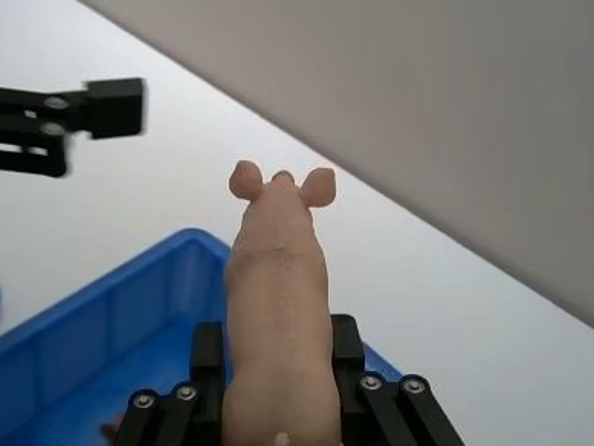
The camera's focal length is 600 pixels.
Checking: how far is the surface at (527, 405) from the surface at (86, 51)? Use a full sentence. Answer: The Euclidean distance from the surface at (527, 405) to the surface at (86, 51) measures 548mm.
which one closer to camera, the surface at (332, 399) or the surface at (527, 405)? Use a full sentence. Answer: Between the surface at (332, 399) and the surface at (527, 405), the one closer to the camera is the surface at (332, 399).
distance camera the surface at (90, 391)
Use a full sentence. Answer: Relative to the camera, the surface at (90, 391) sits at a depth of 345mm.
